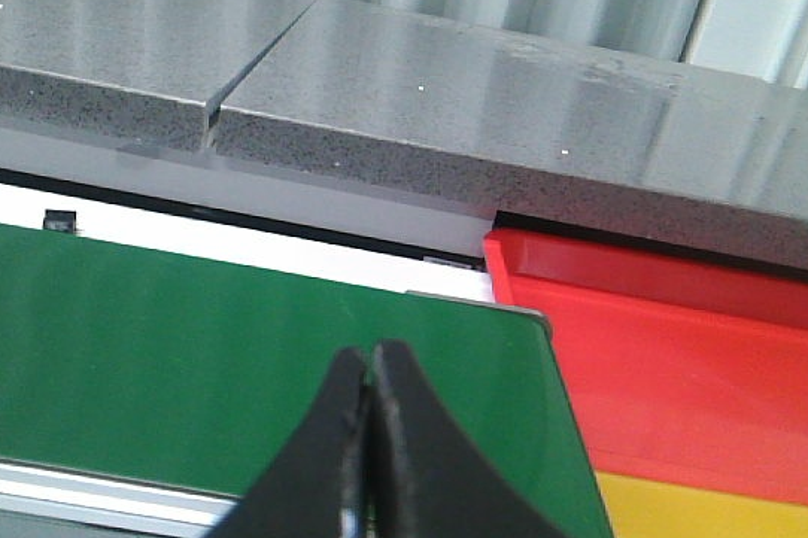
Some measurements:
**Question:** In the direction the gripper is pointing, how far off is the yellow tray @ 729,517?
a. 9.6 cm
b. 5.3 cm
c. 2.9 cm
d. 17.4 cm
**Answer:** d.

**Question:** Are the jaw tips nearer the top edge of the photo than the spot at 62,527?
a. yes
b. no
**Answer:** a.

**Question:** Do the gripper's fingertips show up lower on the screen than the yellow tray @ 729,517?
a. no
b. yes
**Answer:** a.

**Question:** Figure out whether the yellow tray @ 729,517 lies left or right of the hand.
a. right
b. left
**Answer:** a.

